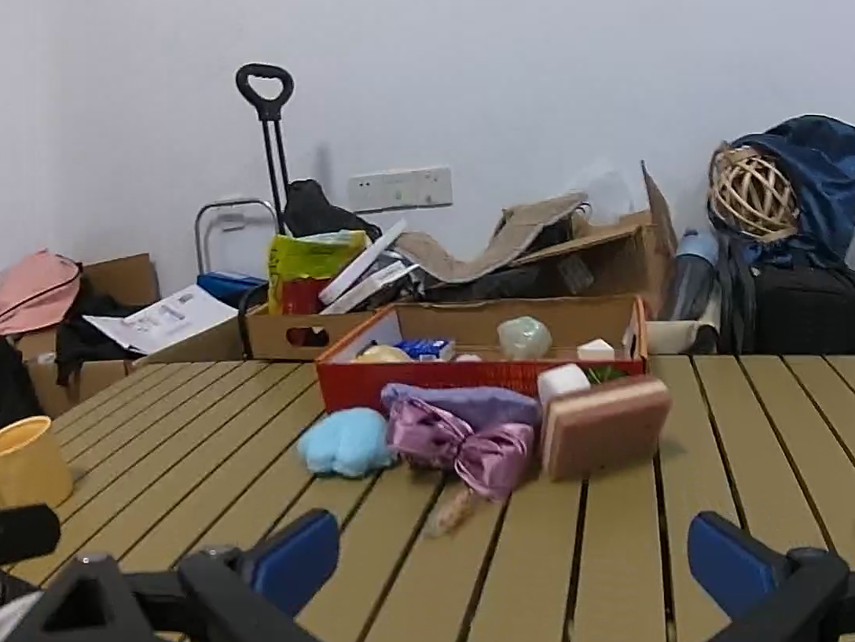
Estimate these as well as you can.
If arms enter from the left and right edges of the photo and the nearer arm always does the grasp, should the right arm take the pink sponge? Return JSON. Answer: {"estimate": "yes"}
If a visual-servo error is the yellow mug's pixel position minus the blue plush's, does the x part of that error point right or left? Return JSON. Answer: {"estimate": "left"}
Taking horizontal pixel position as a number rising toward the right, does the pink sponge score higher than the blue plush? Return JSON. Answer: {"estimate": "yes"}
